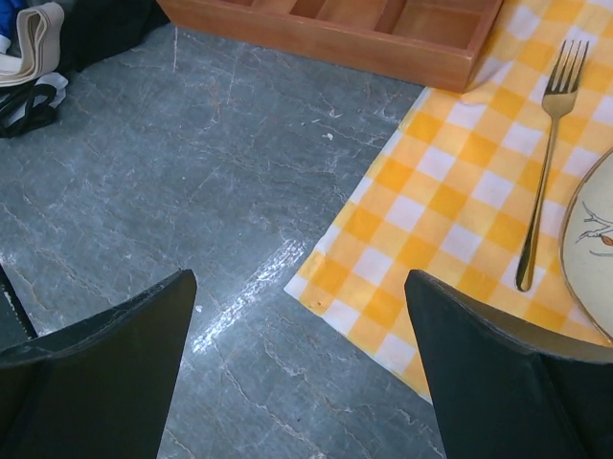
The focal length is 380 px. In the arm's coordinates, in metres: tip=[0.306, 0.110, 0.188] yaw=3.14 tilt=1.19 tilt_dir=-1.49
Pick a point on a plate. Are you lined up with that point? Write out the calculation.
Plate: pixel (586, 246)
Where the gripper would land if lowered straight down: (345, 319)
Offset right in the image ≈ 0.179 m
Offset up in the image ≈ 0.045 m
Image right, in the arm's axes = (cos(yaw), sin(yaw)) = (cos(3.14), sin(3.14)) = (-1.000, 0.002)
Image up, in the arm's axes = (-sin(yaw), cos(yaw)) = (-0.002, -1.000)
Move = offset right · image right + offset up · image up = 0.179 · (-1.000, 0.002) + 0.045 · (-0.002, -1.000) = (-0.179, -0.045) m
New position = tip + move = (0.306, 0.110) + (-0.179, -0.045) = (0.127, 0.065) m
Length of the move = √((-0.179)² + (-0.045)²) = 0.185 m
Lined up (within 0.02 m)? 0.185 ≥ 0.02, so no
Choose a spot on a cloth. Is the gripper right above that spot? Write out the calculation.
Cloth: pixel (442, 205)
Where the gripper would land if lowered straight down: (345, 319)
Offset right in the image ≈ 0.085 m
Offset up in the image ≈ 0.090 m
Image right, in the arm's axes = (cos(yaw), sin(yaw)) = (cos(3.14), sin(3.14)) = (-1.000, 0.002)
Image up, in the arm's axes = (-sin(yaw), cos(yaw)) = (-0.002, -1.000)
Move = offset right · image right + offset up · image up = 0.085 · (-1.000, 0.002) + 0.090 · (-0.002, -1.000) = (-0.085, -0.090) m
New position = tip + move = (0.306, 0.110) + (-0.085, -0.090) = (0.221, 0.020) m
Length of the move = √((-0.085)² + (-0.090)²) = 0.124 m
Lined up (within 0.02 m)? 0.124 ≥ 0.02, so no
